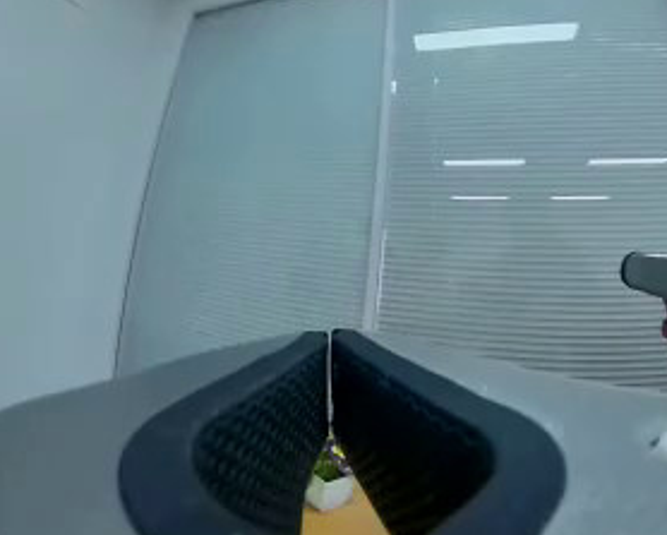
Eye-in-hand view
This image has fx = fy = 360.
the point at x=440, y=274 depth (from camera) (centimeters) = 111.9
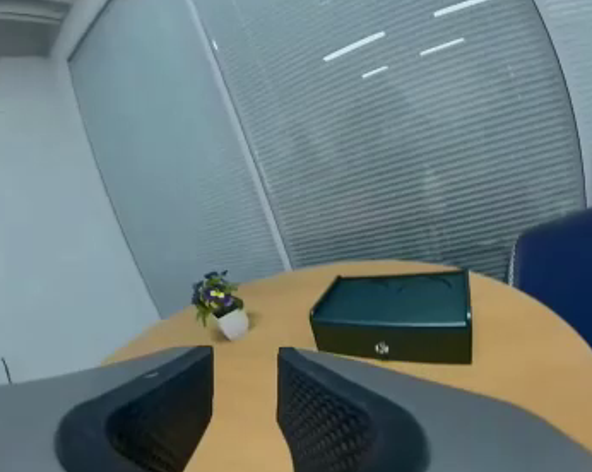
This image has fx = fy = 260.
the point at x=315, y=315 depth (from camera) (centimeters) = 43.4
